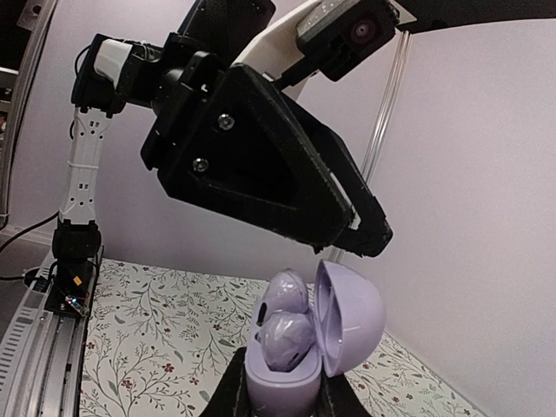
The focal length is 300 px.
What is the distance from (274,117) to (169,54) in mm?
170

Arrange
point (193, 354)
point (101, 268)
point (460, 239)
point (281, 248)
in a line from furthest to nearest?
point (281, 248), point (460, 239), point (101, 268), point (193, 354)

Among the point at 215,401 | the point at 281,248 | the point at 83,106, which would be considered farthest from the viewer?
the point at 281,248

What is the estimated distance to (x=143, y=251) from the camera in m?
0.729

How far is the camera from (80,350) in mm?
341

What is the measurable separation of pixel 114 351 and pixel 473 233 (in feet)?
2.522

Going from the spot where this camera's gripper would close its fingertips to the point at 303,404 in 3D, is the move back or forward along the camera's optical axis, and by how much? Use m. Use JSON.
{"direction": "back", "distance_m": 0.031}

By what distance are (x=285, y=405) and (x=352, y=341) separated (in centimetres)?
2.3

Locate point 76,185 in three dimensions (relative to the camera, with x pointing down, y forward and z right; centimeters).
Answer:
(-3.5, 40.7, -33.2)

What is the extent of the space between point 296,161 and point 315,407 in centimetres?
7.7

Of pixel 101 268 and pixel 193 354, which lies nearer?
pixel 193 354

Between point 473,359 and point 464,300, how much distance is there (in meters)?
0.143

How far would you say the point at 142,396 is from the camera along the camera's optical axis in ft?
1.039

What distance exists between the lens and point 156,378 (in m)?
0.361

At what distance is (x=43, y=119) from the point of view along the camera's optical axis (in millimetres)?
529

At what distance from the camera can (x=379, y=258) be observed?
2.771ft

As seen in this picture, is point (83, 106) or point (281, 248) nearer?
point (83, 106)

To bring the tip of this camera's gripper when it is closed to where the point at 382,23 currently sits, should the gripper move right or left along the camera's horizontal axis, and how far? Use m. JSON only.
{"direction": "right", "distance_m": 0.053}

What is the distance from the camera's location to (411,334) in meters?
0.677

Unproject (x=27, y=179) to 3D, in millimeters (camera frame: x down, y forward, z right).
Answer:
(-68, 544, -618)

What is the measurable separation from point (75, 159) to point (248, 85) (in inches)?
16.79

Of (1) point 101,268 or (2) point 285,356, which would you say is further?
(1) point 101,268

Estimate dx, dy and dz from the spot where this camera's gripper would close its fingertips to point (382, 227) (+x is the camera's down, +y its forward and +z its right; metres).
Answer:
(-0.043, 0.035, 0.046)

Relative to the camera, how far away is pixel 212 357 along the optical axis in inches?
17.92

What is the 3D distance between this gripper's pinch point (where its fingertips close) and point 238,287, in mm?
682

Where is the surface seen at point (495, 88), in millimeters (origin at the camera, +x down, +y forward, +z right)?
(-307, 581, 559)

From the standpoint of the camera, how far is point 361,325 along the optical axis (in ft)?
0.209
